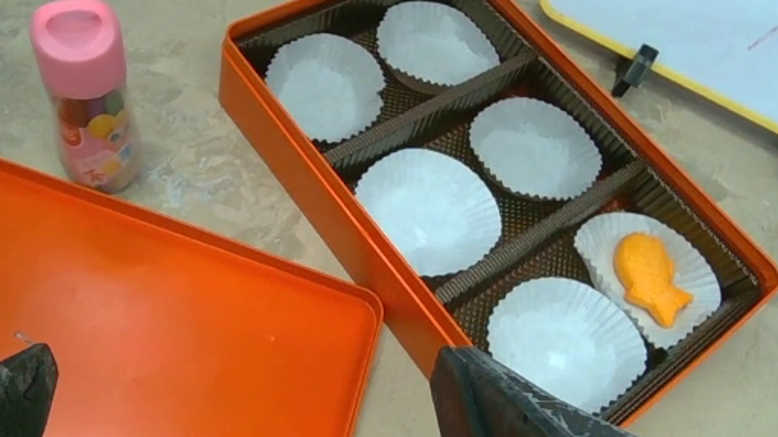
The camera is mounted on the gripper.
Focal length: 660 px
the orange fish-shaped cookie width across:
3.7 cm.
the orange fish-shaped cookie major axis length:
6.2 cm.
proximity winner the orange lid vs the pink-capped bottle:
The pink-capped bottle.
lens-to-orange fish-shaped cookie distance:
41.0 cm.
